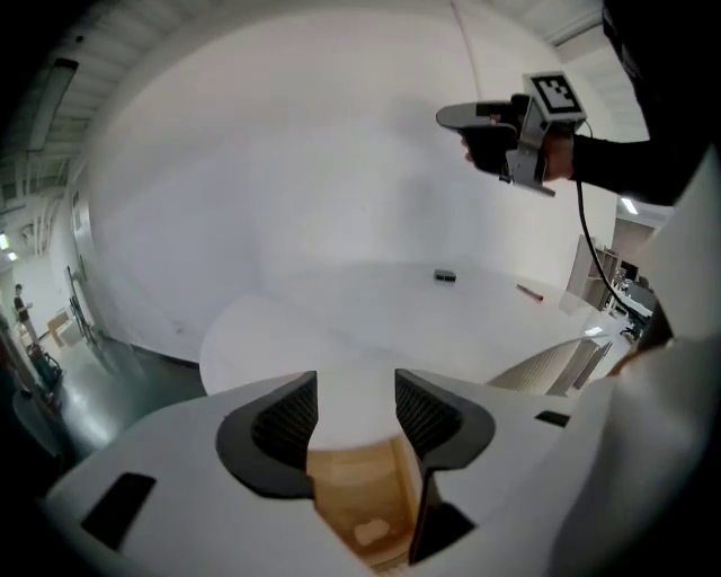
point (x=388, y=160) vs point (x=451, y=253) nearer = point (x=388, y=160)
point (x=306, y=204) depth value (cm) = 59.2
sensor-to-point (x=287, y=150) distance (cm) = 50.3
